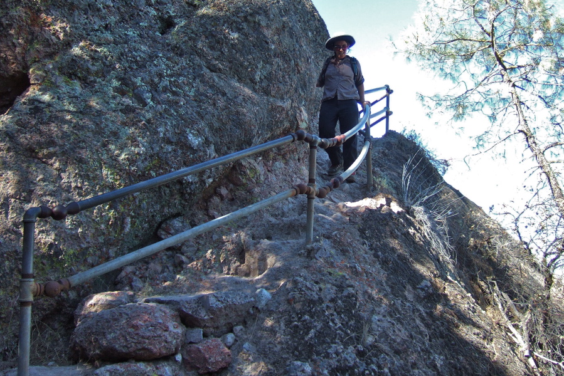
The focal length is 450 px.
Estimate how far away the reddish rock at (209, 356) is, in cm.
219.7
